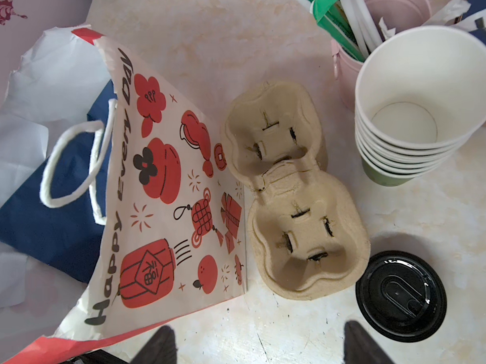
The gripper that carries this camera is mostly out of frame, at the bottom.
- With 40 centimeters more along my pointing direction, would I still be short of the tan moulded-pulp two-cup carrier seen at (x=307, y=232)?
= no
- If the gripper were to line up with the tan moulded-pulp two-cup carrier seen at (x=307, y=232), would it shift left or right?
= right
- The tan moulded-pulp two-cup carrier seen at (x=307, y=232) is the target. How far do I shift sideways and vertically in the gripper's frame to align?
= right 5.0 centimeters / down 8.6 centimeters
